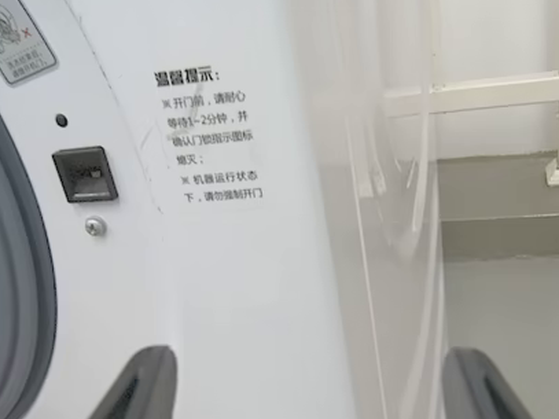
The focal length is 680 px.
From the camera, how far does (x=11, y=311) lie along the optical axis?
12.88 inches

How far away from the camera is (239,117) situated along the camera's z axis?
239 millimetres

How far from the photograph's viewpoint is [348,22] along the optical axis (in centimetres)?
28.7

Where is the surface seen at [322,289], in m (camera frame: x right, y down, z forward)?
(0.016, 0.032, 0.260)

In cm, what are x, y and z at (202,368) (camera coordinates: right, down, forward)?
(-3.5, 7.1, 29.0)

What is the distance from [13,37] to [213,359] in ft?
0.494

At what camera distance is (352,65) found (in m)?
0.287

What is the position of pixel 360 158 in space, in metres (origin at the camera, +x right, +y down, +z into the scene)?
(0.035, -0.021, 0.299)

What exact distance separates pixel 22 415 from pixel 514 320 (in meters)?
0.794

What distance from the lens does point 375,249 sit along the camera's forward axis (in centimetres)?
32.3

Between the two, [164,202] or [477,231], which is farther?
[477,231]

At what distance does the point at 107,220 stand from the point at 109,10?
94 mm

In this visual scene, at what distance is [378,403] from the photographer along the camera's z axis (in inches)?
12.39

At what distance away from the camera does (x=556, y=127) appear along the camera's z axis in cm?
128.0

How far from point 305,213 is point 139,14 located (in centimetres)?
8.7

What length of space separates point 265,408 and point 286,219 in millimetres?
95

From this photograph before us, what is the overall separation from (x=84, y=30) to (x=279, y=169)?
8.1 cm

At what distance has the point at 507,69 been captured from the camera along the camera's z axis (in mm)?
1253

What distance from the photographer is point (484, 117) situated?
130.8cm
